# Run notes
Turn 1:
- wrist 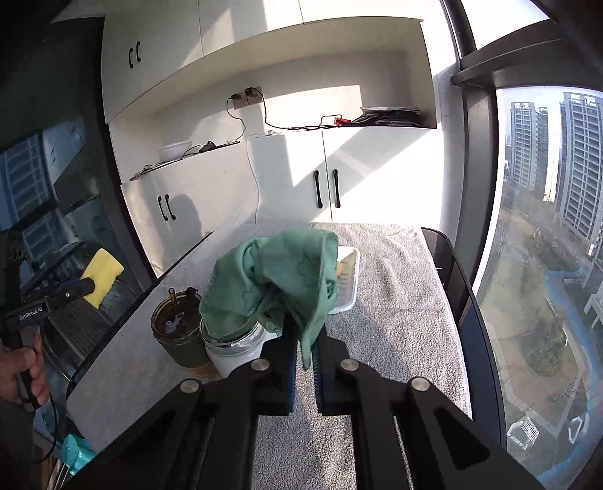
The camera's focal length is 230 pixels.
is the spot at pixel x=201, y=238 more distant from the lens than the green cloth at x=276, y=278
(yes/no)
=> yes
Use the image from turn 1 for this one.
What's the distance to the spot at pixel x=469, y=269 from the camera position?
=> 66.9 centimeters
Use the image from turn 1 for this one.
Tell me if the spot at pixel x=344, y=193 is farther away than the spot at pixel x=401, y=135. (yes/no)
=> yes
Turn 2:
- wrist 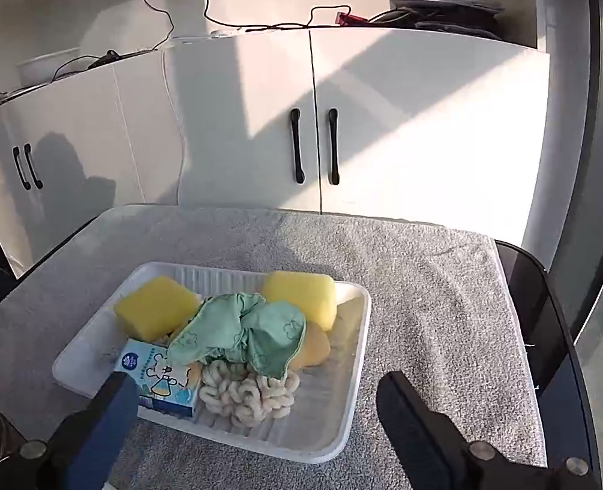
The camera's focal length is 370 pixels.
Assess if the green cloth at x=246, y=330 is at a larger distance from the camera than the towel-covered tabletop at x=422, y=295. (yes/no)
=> no
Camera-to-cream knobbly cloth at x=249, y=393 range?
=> 25.5 centimeters
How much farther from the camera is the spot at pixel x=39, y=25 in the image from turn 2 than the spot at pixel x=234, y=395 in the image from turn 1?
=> 86.8 centimeters
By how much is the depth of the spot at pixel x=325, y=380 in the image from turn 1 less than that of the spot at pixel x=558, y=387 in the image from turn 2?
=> 20.7 centimeters
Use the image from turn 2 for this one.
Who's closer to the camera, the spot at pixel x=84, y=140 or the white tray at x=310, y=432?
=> the white tray at x=310, y=432
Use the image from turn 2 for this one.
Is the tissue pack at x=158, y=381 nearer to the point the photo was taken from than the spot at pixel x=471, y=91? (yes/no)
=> yes
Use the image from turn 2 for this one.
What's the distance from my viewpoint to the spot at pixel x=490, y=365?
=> 30.6 centimeters
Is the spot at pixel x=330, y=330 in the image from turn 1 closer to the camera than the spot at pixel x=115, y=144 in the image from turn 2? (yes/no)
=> yes
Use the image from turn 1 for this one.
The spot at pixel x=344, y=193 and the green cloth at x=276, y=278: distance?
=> 69.2 centimeters
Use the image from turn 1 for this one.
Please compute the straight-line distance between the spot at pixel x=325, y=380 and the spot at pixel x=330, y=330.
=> 29.3 centimeters
